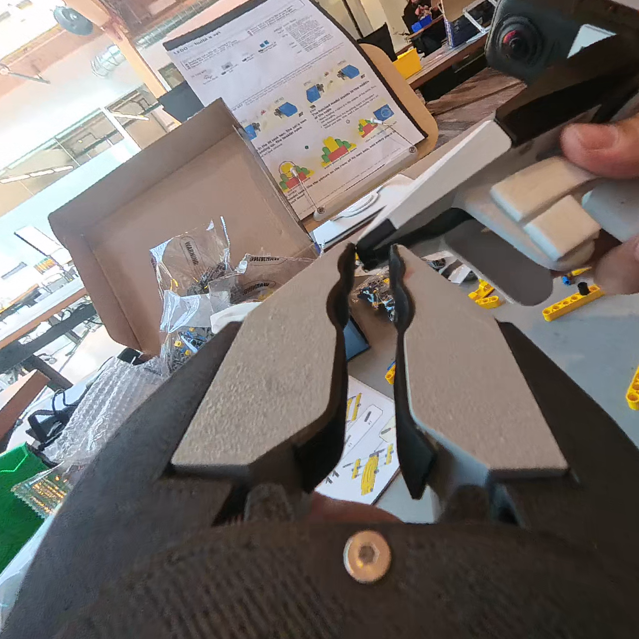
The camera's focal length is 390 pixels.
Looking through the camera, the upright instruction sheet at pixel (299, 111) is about 66.2 centimetres away.
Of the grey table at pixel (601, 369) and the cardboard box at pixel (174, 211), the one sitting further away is the cardboard box.
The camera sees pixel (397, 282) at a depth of 10.8 centimetres.
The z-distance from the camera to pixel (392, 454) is 29.4 centimetres.
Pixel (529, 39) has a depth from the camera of 17.9 centimetres.
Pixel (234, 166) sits 61.7 centimetres from the camera.
